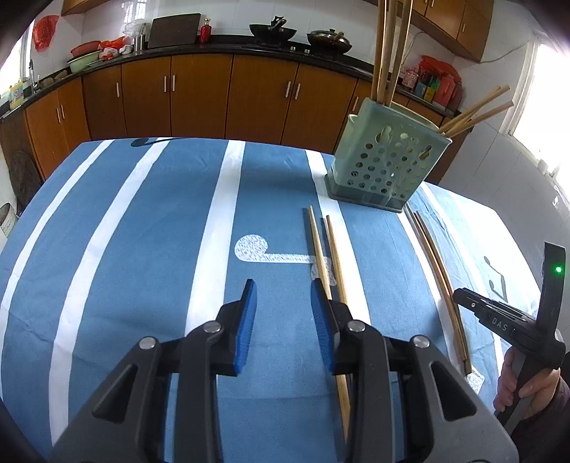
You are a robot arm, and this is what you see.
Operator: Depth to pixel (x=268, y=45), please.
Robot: It's about 1.036 metres away.
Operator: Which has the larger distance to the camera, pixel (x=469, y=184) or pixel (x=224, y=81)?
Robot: I'd go with pixel (x=469, y=184).
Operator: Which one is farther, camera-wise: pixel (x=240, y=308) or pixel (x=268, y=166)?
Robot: The farther one is pixel (x=268, y=166).
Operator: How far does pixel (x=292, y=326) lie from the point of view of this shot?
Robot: That's 0.167 metres.
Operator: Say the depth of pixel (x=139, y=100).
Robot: Approximately 0.986 metres.
